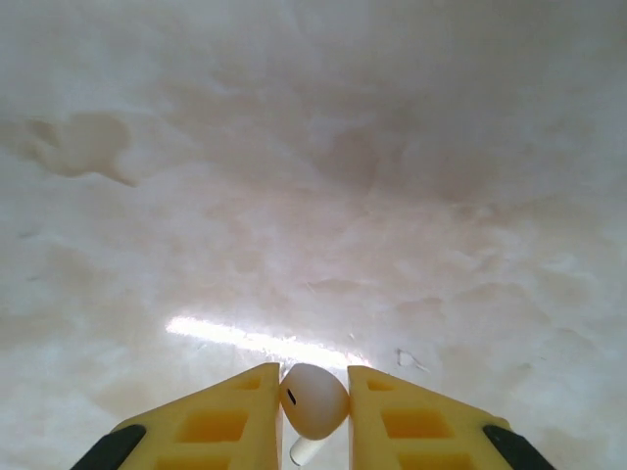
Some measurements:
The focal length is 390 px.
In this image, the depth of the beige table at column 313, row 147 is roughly 149 millimetres.
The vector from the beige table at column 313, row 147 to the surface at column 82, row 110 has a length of 91 millimetres.
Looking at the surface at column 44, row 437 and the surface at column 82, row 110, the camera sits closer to the surface at column 82, row 110.
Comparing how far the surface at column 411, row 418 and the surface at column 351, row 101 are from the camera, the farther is the surface at column 351, row 101.
